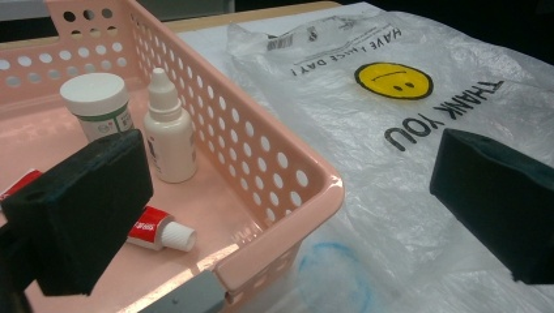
If y grows downward from the top of the photo, does the small white dropper bottle at 169,137 have a bigger y than the red-and-white tube?
A: yes B: no
-> B
Scanning upward from the bottom edge of the image, which of the red-and-white tube or the small white dropper bottle at 169,137 do you hit first?
A: the red-and-white tube B: the small white dropper bottle
-> A
Would pulling the small white dropper bottle at 169,137 to the left bring it closer to the centre of the photo?
A: yes B: no
-> B
